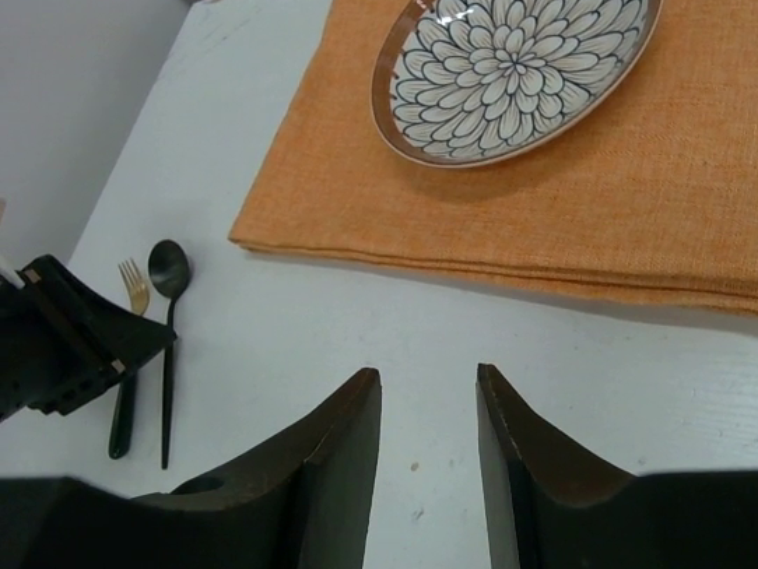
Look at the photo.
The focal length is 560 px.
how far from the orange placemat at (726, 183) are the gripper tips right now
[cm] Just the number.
21.6
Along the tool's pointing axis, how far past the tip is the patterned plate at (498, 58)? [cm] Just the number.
30.6
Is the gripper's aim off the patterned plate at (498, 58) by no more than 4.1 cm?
no
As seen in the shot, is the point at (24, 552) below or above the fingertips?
below
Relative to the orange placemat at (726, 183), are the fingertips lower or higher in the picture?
lower
